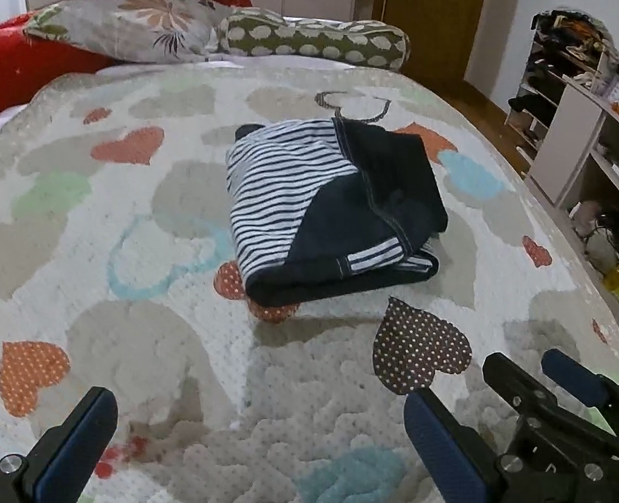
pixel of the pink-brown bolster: Not in view.
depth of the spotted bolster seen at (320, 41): 61.4cm.
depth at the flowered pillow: 50.2cm.
